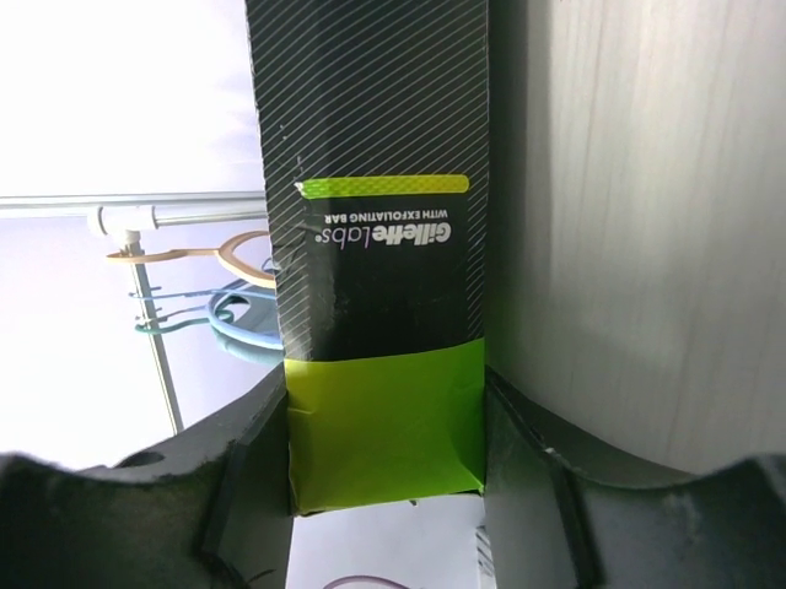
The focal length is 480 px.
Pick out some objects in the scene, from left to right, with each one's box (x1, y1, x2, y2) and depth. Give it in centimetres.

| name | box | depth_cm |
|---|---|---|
| plastic clothes hanger | [107, 231, 275, 290] | 49.9 |
| plastic clothes hanger | [134, 306, 235, 335] | 55.5 |

